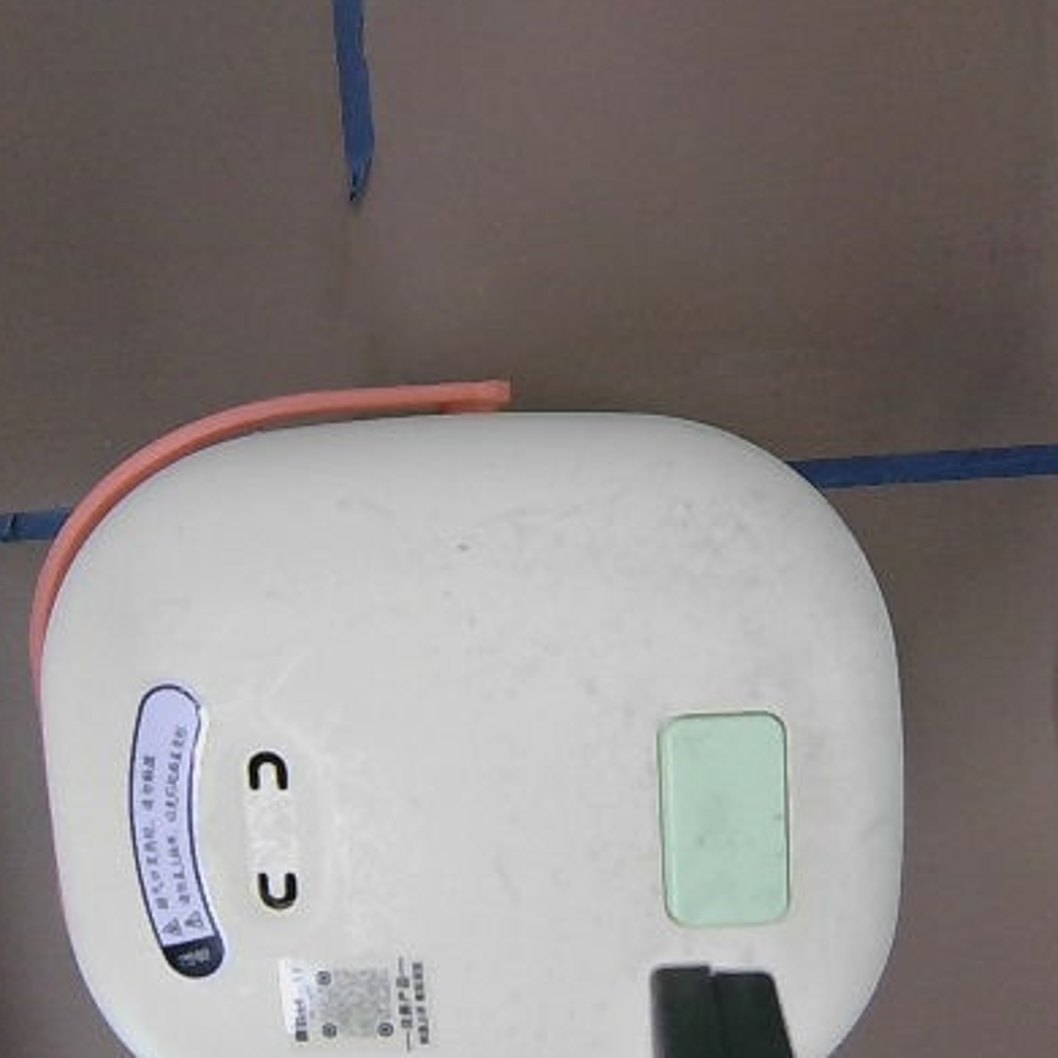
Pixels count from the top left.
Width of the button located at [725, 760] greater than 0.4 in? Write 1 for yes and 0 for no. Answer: 1
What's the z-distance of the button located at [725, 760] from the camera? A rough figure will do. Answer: about 0.25 m
